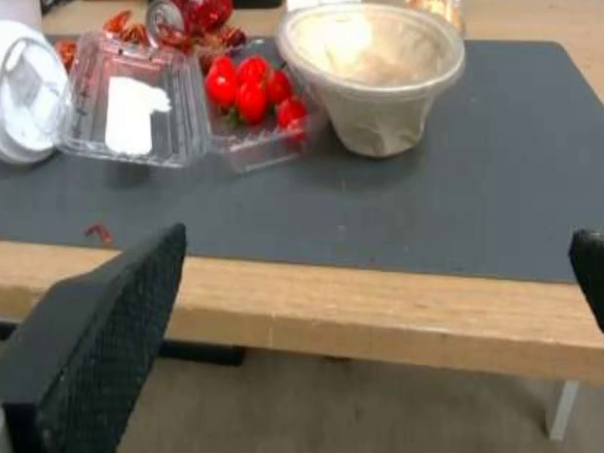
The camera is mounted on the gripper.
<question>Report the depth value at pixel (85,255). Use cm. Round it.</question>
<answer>Around 32 cm.</answer>
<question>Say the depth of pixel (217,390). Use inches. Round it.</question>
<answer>47 in.</answer>
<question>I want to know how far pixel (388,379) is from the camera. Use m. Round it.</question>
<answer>1.18 m or so.</answer>
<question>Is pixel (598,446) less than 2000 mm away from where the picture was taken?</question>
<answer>yes</answer>
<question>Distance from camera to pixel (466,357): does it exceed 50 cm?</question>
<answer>no</answer>
